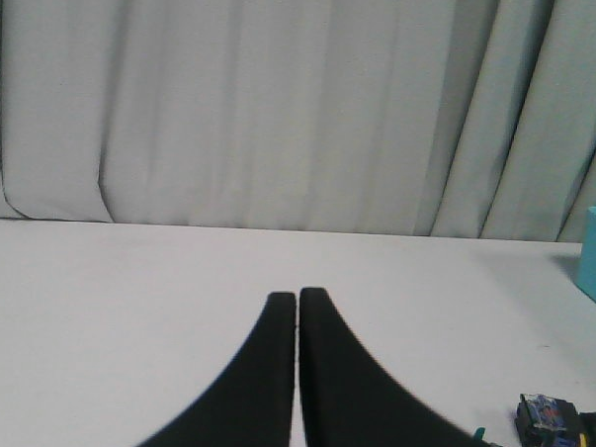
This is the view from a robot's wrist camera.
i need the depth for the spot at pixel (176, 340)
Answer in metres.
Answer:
0.46 m.
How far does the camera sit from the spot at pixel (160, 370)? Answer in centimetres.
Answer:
43 cm.
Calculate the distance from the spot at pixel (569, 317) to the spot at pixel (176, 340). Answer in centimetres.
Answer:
43 cm.
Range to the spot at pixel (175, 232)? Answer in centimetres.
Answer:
66 cm.
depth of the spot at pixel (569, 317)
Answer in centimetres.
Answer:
55 cm.
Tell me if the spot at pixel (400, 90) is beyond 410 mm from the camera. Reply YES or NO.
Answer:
YES.
